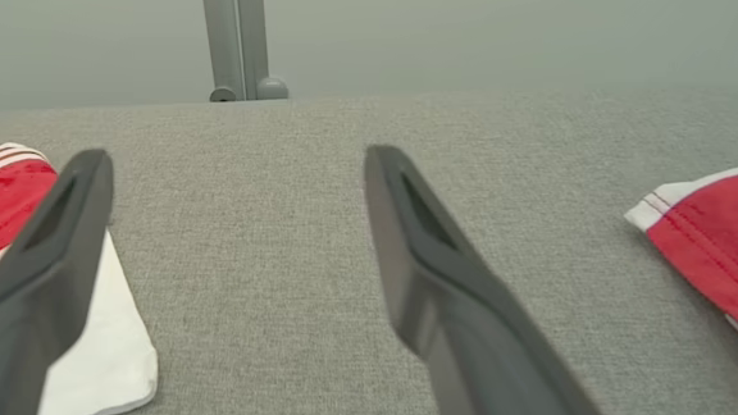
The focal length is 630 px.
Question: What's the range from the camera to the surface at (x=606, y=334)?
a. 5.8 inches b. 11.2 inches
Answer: b

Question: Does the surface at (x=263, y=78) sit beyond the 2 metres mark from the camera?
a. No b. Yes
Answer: a

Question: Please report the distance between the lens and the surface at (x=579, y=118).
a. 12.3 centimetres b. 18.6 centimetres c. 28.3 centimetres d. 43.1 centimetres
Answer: d

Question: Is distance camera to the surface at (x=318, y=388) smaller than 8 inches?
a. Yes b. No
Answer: b

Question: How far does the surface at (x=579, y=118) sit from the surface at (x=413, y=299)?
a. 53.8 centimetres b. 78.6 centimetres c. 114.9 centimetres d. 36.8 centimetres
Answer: d

